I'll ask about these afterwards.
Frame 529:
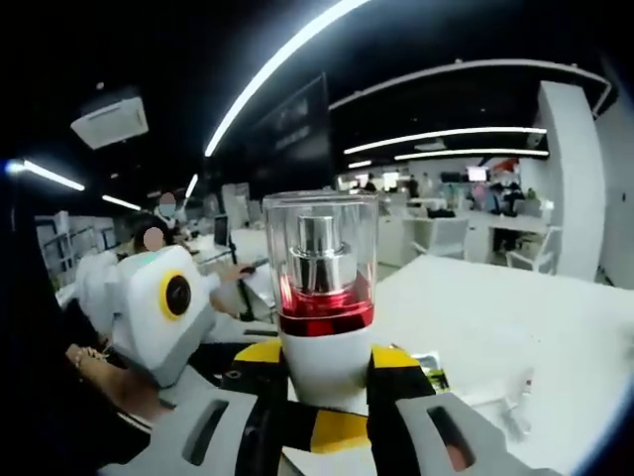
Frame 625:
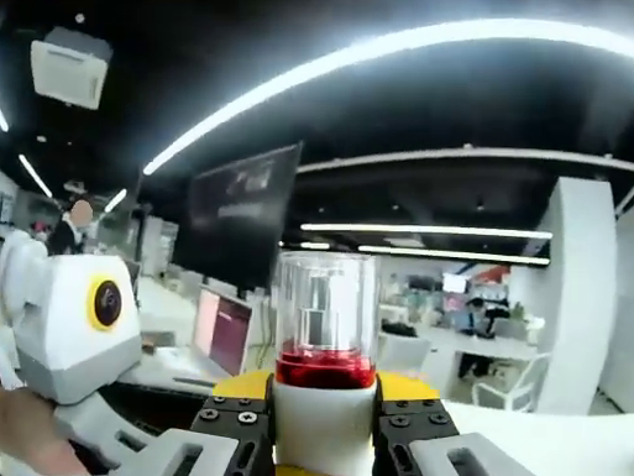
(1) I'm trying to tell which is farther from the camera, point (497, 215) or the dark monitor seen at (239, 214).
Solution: Between point (497, 215) and the dark monitor seen at (239, 214), the more distant from the lens is point (497, 215).
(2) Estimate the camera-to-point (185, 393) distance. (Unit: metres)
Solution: Relative to the camera, point (185, 393) sits at a depth of 0.120 m.
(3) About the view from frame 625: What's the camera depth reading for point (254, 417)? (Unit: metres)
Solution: The z-distance from the camera to point (254, 417) is 0.065 m.
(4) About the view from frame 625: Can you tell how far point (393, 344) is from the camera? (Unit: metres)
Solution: From where the picture was taken, point (393, 344) is about 1.712 m away.
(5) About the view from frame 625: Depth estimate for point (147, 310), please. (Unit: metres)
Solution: The camera is separated from point (147, 310) by 1.654 m.
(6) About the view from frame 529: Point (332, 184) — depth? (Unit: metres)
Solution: Point (332, 184) is at a depth of 0.524 m.
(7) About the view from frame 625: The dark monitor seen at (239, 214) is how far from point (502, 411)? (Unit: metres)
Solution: The Euclidean distance from point (502, 411) to the dark monitor seen at (239, 214) measures 1.267 m.
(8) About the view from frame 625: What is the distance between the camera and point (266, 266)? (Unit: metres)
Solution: The distance between the lens and point (266, 266) is 0.544 m.
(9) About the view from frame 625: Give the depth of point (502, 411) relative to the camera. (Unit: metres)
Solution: The distance from the camera to point (502, 411) is 0.713 m.
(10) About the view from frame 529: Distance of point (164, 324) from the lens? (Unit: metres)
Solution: Point (164, 324) sits 0.078 m from the camera.
